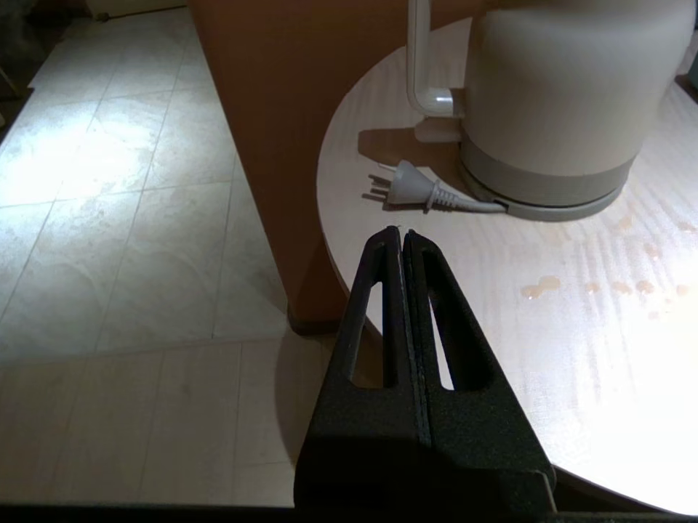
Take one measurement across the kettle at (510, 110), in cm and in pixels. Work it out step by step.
Real size ≈ 16.9 cm
Endpoints: (417, 110), (657, 110)
Size in the image = 657 − 417 = 240 px
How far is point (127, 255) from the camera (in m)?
1.495
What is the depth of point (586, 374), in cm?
31.4
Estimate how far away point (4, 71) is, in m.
2.145
